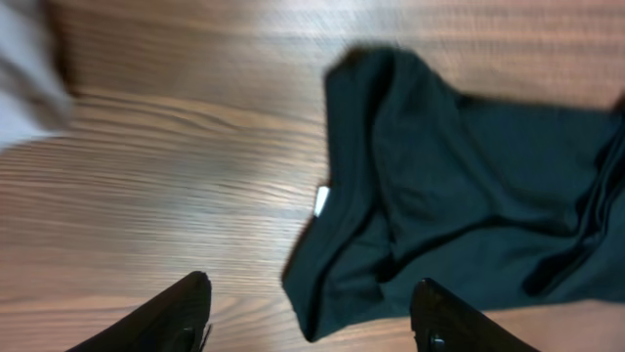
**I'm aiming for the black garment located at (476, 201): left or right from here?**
Right.

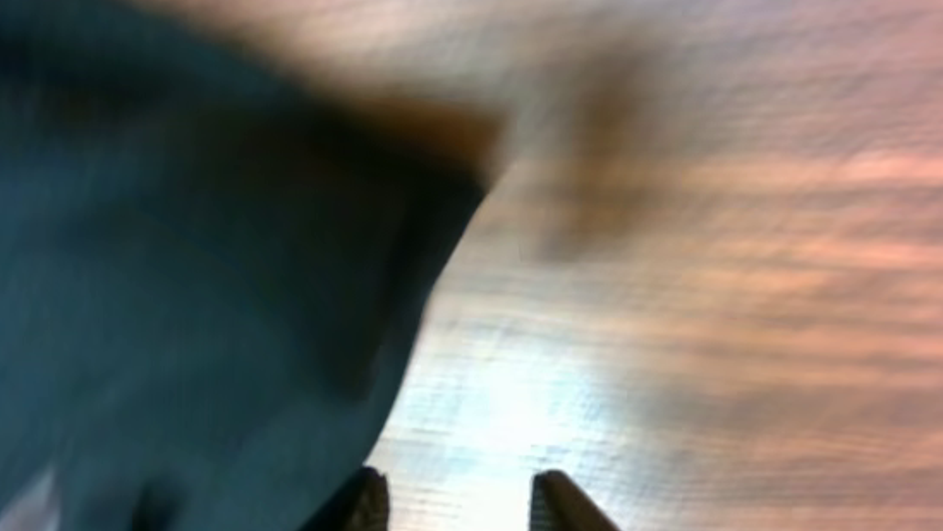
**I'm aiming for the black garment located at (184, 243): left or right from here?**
Left.

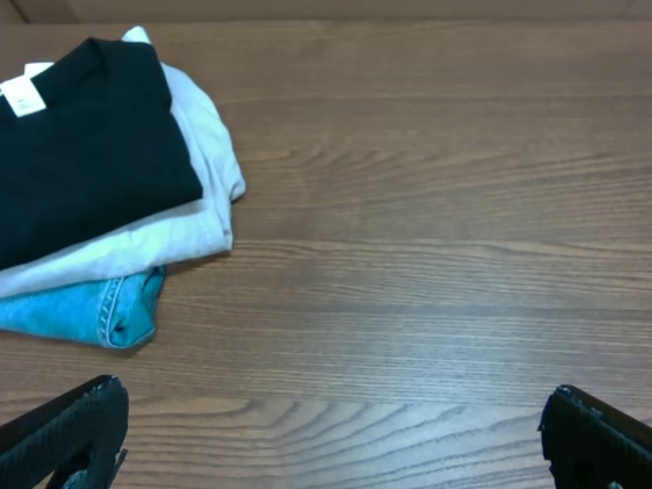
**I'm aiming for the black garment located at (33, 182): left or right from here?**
Left.

